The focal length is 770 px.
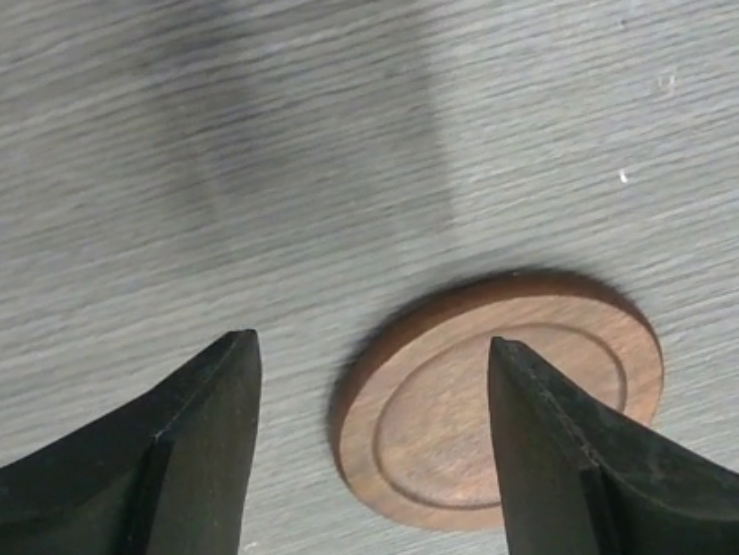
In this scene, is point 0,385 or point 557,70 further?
point 0,385

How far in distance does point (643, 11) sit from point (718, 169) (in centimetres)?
4.7

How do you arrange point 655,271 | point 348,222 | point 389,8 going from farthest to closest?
1. point 655,271
2. point 348,222
3. point 389,8

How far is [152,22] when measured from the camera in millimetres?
133

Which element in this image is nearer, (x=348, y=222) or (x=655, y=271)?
(x=348, y=222)

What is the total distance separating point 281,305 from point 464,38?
7.1 cm

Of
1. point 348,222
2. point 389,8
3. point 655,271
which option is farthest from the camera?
point 655,271

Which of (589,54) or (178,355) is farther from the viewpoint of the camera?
(178,355)

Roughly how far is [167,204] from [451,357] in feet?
0.252

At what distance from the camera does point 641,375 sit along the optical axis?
0.658 ft

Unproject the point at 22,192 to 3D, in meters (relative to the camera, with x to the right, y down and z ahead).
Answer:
(-0.066, -0.016, 0.147)

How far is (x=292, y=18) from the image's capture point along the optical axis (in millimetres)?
137

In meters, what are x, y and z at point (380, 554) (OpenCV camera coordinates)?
(0.003, 0.085, 0.241)

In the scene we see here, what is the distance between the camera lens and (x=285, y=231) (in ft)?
0.537

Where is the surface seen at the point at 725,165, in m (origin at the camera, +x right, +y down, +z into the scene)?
(0.082, -0.026, 0.175)

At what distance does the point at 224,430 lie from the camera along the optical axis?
0.380 feet

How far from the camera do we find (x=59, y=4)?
128 mm

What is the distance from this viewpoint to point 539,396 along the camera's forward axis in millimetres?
104

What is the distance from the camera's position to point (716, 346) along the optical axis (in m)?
0.212

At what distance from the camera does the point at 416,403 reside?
0.194m

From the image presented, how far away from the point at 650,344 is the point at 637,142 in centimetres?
5.6

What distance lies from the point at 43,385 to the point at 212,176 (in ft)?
0.216
